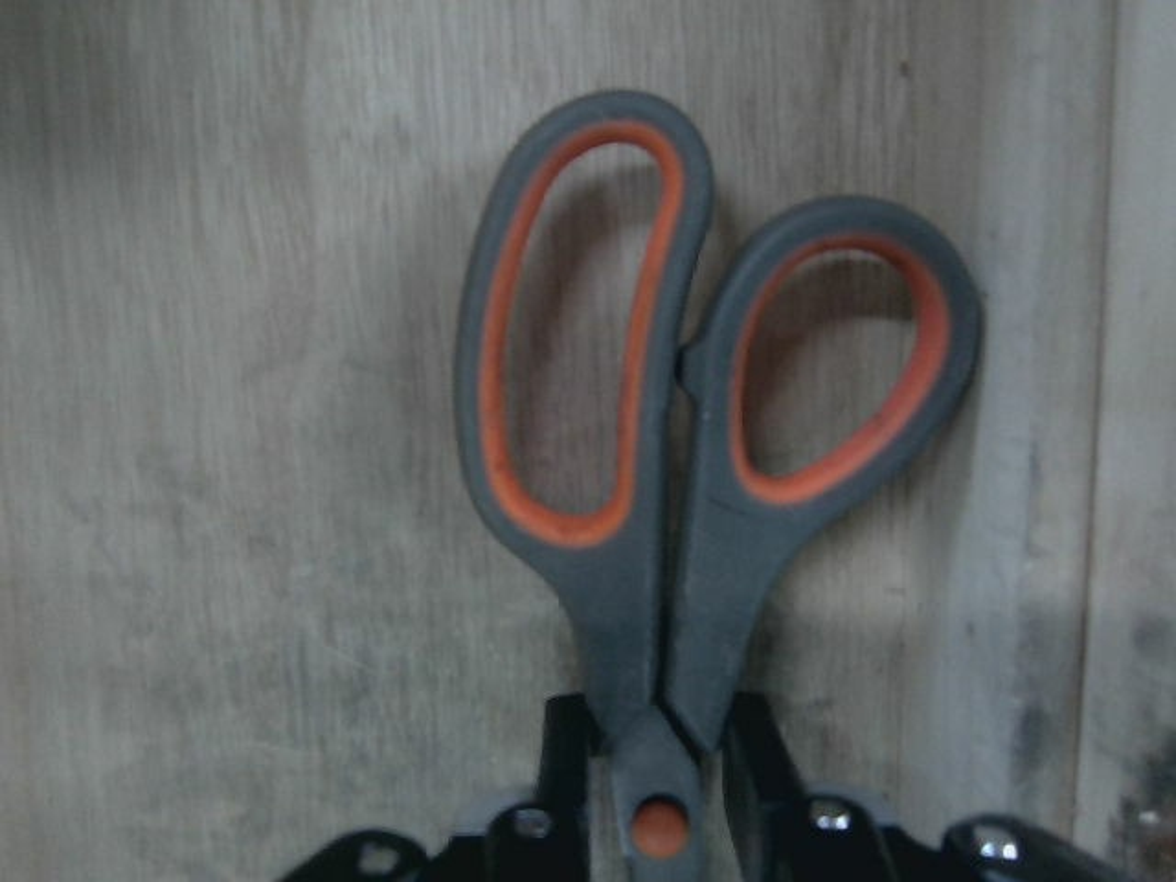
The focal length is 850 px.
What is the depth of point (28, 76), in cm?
13.4
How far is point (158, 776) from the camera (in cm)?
15.1
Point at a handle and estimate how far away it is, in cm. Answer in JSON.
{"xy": [598, 559], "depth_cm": 13.4}
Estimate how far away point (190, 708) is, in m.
0.150
